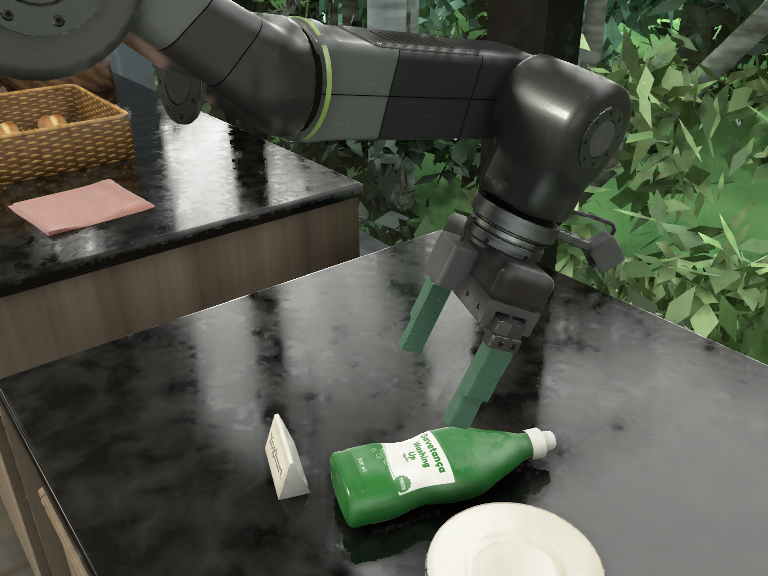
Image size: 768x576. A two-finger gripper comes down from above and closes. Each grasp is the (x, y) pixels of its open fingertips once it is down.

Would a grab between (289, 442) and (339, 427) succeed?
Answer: No

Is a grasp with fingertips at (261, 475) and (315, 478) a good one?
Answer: Yes

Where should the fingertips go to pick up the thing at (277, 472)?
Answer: [[261, 470], [299, 458]]

